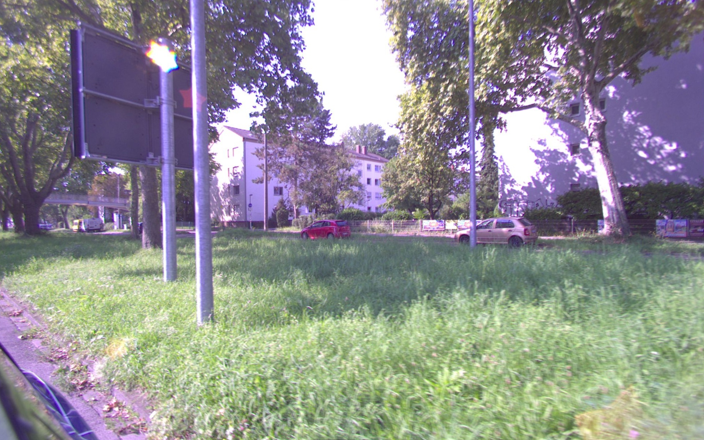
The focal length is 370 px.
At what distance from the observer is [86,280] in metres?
7.31

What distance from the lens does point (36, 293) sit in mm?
6459

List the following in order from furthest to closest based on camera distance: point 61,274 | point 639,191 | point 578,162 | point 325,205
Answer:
point 325,205 → point 578,162 → point 639,191 → point 61,274

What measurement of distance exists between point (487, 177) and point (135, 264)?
47.0m

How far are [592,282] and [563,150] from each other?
83.0ft

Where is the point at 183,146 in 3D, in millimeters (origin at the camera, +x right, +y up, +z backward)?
(-3503, 1475, -7545)

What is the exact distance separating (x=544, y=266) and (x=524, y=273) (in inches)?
21.7

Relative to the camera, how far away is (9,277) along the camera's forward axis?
28.2 feet

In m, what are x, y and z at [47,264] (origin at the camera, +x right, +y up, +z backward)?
(-8.27, -1.19, -9.83)

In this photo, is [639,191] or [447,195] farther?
[447,195]

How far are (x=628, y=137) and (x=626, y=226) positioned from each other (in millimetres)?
10812

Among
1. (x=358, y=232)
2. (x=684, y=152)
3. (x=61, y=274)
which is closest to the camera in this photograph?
(x=61, y=274)

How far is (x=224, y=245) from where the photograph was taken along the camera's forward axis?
14.8m

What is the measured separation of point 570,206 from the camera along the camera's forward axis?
71.6 feet

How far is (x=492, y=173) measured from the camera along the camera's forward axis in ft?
160

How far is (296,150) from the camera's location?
36796 mm

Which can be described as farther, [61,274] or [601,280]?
[61,274]

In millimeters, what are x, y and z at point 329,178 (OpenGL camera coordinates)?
(-2566, 4610, -41504)

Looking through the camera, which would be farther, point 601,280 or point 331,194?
point 331,194

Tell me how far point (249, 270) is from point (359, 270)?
2425mm

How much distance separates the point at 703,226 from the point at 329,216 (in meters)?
26.6

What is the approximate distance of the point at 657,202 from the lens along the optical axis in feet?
63.0

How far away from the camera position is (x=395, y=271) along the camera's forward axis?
19.9 ft
